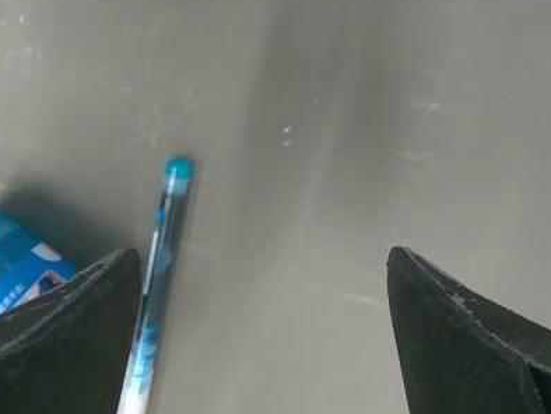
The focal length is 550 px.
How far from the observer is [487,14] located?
7.45 inches

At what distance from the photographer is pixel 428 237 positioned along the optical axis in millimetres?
222

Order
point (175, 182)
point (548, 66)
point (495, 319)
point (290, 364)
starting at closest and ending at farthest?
point (495, 319)
point (548, 66)
point (175, 182)
point (290, 364)

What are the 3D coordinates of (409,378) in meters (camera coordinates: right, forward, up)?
(0.031, 0.127, -0.039)

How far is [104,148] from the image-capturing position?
0.221m

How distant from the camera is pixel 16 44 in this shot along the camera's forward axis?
0.209 meters

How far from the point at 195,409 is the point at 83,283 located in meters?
0.173

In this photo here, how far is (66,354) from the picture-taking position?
95 millimetres

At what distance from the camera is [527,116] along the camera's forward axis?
20.1 cm

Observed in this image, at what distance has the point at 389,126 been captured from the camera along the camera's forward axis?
0.207 metres

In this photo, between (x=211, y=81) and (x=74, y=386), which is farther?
(x=211, y=81)

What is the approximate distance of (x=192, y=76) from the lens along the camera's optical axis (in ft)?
0.679

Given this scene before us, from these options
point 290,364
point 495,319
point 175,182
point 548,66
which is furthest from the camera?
point 290,364

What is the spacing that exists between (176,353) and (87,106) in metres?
0.117

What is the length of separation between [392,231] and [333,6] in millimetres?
91

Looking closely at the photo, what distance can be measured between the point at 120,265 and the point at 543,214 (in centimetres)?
16.5

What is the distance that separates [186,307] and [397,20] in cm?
14.8

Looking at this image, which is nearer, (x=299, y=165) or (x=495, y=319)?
(x=495, y=319)

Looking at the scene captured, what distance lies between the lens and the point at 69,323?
3.76 inches

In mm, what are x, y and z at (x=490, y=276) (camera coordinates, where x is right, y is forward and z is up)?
(88, 225, -28)

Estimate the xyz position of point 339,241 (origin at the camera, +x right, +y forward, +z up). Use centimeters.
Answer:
(2.6, 22.6, -1.4)

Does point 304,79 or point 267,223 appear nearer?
point 304,79

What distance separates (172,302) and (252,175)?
0.071 metres
